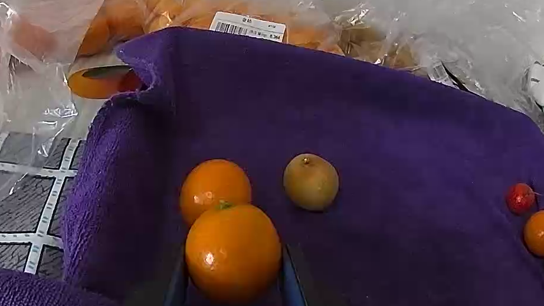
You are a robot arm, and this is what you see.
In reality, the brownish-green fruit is 28 millimeters wide.
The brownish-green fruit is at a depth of 165 millimeters.
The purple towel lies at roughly 243 millimeters from the camera.
